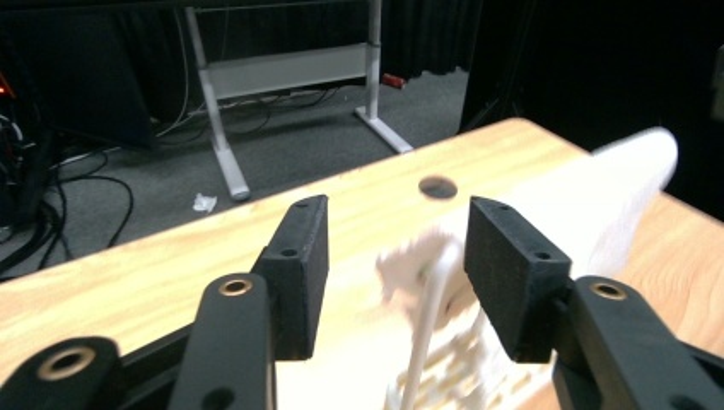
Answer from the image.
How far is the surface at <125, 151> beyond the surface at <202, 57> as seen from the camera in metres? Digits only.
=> 0.28
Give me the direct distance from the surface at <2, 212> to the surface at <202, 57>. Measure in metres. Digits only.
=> 0.81
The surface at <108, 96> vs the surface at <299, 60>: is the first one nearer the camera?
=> Yep.
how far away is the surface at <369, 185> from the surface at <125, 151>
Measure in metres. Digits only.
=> 1.60
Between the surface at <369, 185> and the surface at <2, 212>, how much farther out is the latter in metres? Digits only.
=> 0.68
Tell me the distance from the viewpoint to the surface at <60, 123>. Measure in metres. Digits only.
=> 1.53
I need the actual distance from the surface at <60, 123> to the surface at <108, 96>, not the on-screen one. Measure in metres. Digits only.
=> 0.42
